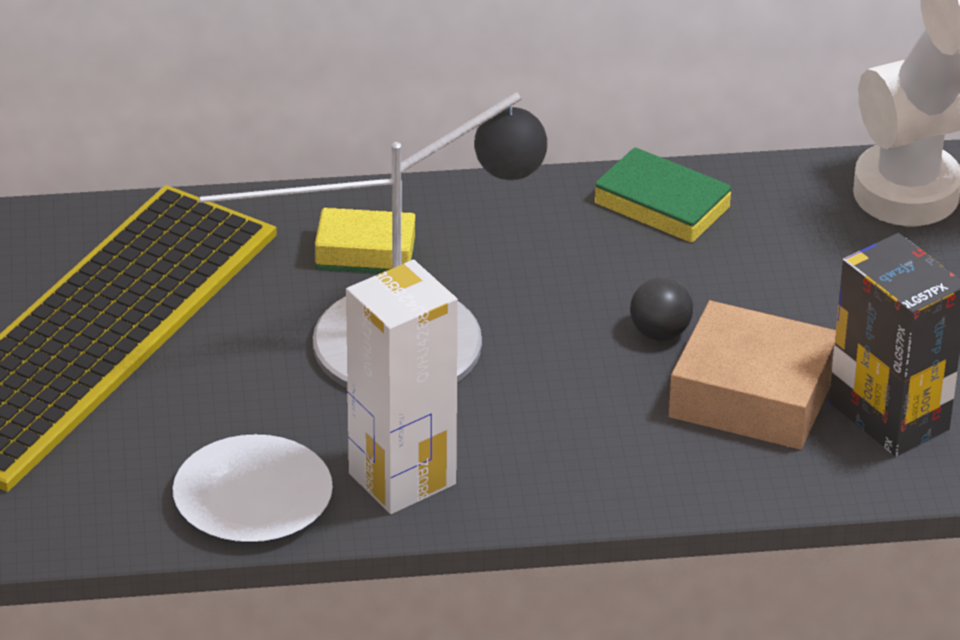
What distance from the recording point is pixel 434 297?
9.652 feet

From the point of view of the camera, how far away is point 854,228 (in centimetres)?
337.1

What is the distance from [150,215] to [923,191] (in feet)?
2.464

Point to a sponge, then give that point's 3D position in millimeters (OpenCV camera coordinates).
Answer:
(663, 194), at (179, -122, 3367)

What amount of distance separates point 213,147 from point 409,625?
0.741 m

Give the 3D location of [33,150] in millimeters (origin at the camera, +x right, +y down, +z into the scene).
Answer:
(-462, -175, 3573)

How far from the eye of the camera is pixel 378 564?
3.009 metres

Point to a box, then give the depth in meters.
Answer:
(896, 344), 3.042 meters

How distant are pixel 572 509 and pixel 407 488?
147 millimetres

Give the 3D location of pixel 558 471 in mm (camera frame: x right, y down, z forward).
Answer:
(70, 136, 3091)

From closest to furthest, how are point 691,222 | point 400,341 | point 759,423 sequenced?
point 400,341 < point 759,423 < point 691,222

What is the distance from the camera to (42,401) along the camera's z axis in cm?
313.5

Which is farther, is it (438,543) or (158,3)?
(158,3)

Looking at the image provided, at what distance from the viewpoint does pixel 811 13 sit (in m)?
3.577

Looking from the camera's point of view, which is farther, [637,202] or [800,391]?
[637,202]

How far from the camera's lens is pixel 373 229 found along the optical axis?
10.855ft

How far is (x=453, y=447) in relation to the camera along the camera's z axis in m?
3.046

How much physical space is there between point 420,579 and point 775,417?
3.284 feet

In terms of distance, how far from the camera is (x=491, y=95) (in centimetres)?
359.6
